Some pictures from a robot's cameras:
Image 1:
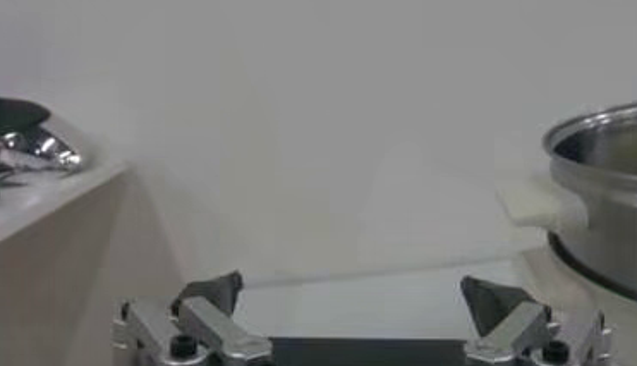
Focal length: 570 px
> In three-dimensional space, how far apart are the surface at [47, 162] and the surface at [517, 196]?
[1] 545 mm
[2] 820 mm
1
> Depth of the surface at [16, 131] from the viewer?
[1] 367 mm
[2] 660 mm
2
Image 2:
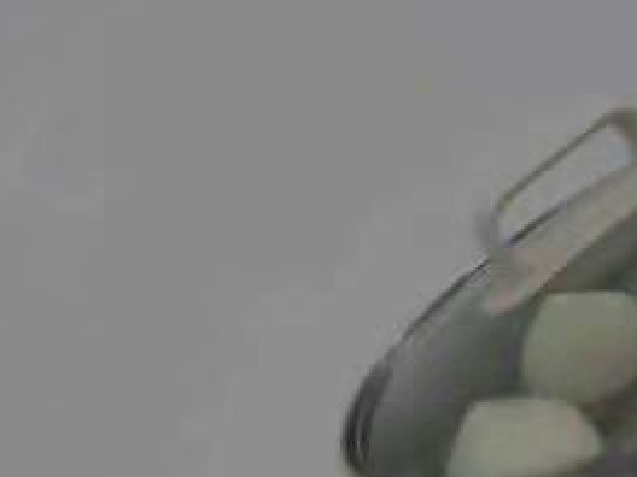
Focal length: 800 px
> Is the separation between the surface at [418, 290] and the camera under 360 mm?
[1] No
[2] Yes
1
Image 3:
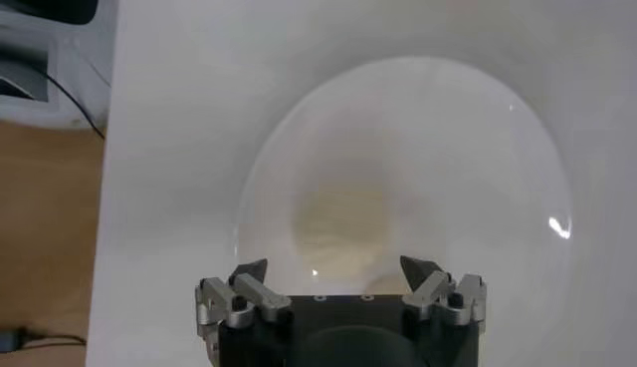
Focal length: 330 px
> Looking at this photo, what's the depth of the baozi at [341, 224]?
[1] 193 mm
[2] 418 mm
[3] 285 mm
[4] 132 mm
3
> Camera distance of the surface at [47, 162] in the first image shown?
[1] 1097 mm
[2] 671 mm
2
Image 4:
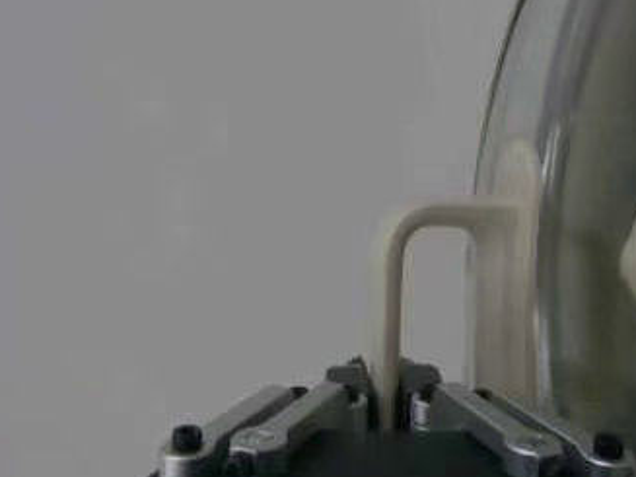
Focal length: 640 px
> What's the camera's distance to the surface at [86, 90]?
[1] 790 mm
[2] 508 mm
2
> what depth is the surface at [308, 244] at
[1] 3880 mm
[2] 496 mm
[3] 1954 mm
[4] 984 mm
2
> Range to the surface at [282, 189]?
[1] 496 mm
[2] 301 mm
1
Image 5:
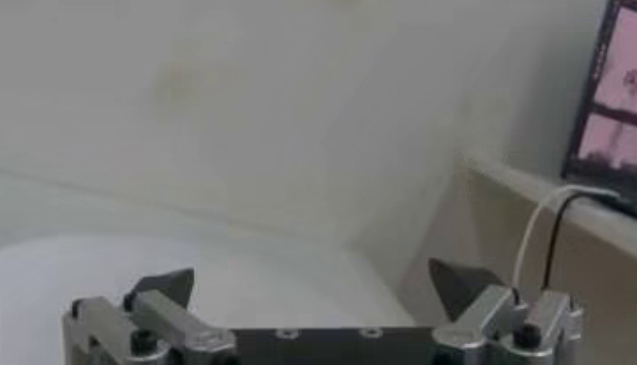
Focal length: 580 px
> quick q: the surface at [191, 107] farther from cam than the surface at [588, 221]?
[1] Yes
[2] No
1
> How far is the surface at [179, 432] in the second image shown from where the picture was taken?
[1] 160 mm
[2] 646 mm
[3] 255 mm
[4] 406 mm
2
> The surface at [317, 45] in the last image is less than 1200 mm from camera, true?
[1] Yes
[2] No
1
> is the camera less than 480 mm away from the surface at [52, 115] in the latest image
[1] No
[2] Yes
1
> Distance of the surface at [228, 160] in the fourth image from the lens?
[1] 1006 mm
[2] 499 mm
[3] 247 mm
2
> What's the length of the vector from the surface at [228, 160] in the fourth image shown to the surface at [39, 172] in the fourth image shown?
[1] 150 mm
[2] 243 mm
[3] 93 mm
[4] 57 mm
1
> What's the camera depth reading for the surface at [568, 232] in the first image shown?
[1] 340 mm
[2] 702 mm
1
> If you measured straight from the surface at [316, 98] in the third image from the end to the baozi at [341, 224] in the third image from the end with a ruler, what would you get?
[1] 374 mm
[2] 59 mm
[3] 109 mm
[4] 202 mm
3
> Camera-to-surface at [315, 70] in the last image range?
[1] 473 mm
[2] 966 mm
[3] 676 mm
3
